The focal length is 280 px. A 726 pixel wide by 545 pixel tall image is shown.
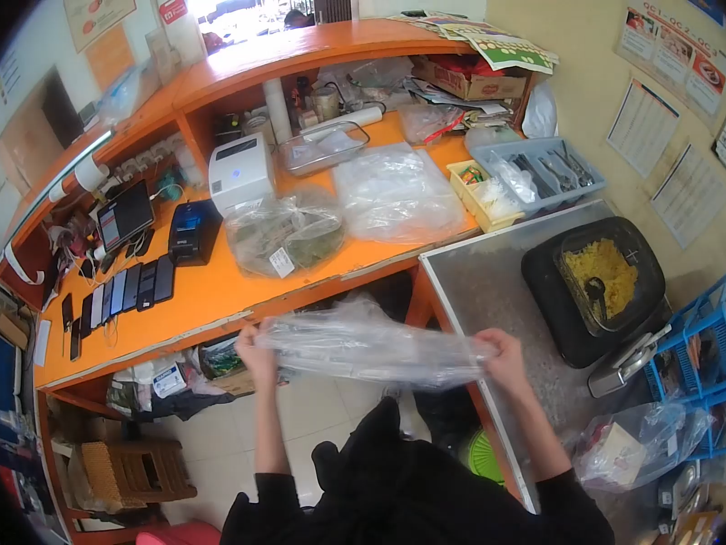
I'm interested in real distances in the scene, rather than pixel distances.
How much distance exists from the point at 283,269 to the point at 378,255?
0.226 metres

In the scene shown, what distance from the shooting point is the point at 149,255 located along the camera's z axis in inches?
27.69

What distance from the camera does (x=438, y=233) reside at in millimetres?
677

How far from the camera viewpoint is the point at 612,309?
504mm

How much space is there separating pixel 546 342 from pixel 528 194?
430 millimetres

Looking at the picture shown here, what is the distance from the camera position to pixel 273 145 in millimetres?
886

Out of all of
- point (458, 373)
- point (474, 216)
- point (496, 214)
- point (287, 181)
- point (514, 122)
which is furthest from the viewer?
point (514, 122)

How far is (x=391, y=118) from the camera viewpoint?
98.7 cm

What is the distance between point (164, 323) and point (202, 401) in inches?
28.73

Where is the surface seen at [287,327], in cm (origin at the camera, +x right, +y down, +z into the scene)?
(-12.2, 8.9, 43.6)

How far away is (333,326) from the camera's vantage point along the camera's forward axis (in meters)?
0.422

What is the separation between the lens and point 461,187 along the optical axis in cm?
72.2

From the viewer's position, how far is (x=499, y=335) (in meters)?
0.381

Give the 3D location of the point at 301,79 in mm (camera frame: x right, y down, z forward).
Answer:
(-237, -715, 847)

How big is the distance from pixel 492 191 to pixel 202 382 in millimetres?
1308

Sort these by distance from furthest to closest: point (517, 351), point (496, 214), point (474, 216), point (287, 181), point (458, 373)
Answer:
point (287, 181)
point (474, 216)
point (496, 214)
point (458, 373)
point (517, 351)

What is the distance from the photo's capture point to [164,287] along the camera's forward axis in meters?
0.656

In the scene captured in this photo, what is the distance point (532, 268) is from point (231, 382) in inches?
44.90

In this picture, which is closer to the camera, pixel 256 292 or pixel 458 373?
pixel 458 373

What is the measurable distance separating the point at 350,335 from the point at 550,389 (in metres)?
0.448

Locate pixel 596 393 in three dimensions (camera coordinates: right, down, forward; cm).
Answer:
(52.7, 27.8, 42.6)

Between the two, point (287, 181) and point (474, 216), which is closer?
point (474, 216)

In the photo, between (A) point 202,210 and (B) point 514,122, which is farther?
(B) point 514,122
